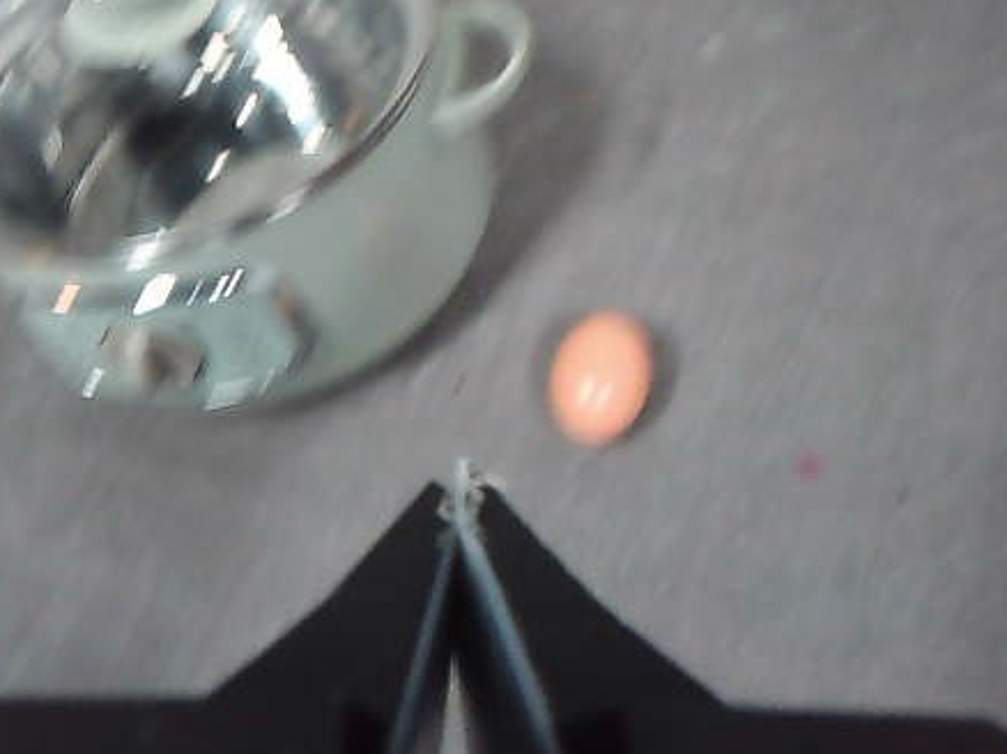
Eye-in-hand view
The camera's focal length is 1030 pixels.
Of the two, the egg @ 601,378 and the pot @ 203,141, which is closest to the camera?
egg

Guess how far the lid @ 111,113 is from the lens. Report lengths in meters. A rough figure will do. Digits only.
0.55

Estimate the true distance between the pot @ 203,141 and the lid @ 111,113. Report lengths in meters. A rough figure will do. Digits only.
0.05

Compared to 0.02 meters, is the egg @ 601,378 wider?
Yes.

